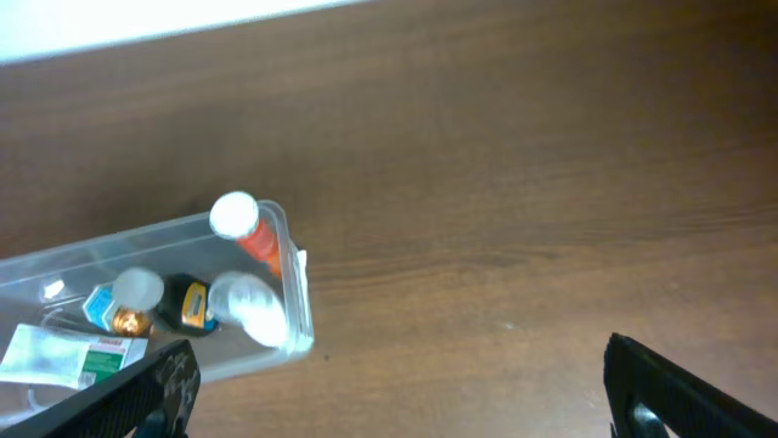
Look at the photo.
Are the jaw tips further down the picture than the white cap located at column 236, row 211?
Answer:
Yep.
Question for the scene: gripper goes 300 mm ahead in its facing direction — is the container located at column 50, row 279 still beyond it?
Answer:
nope
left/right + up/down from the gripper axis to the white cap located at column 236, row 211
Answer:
Move the gripper 4.3 in to the left and 1.7 in down.
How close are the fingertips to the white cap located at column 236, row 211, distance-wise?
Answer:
That's about 8.8 in.
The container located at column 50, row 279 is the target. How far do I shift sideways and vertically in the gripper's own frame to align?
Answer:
Aligning the claw with the container located at column 50, row 279 in the gripper's frame takes 12.5 in to the left and 5.3 in down.
